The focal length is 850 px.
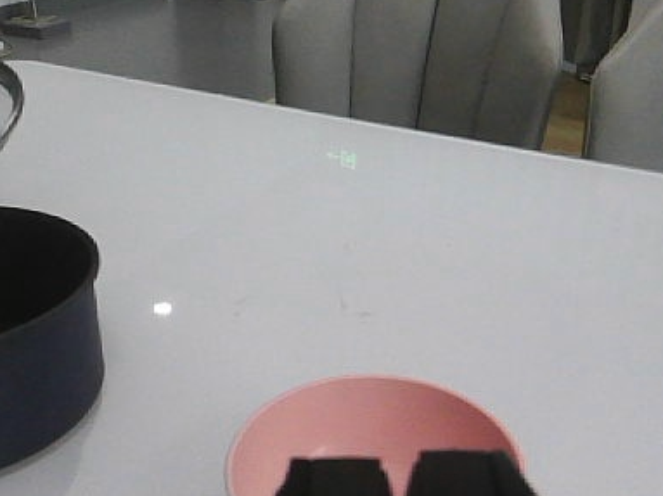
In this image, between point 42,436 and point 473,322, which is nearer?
point 42,436

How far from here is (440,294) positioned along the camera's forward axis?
2.072 ft

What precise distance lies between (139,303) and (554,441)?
306 millimetres

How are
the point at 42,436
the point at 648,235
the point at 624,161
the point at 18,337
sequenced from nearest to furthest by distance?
the point at 18,337 < the point at 42,436 < the point at 648,235 < the point at 624,161

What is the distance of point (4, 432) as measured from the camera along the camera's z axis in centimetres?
44.7

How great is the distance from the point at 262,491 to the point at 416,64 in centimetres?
109.4

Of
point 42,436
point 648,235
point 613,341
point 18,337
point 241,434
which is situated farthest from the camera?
point 648,235

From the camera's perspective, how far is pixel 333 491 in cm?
9.6

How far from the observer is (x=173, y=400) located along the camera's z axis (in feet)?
1.689

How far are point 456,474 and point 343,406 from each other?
338mm

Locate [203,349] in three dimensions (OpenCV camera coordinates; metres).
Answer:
(-0.084, 0.067, 0.563)

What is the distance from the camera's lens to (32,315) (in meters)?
0.582

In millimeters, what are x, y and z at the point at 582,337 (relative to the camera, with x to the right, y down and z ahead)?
(174, 62, 580)

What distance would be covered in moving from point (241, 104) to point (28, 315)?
495mm

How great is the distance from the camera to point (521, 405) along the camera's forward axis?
513mm

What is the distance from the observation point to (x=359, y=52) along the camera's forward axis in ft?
4.591

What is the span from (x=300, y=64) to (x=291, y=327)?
86.0 cm

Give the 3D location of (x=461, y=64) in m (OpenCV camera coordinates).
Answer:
(0.205, -0.288, 1.350)

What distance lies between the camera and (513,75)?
1.264 metres

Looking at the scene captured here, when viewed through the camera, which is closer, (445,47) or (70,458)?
(70,458)

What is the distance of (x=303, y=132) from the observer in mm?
939

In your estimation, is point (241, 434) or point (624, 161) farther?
point (624, 161)

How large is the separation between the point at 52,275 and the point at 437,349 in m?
0.256
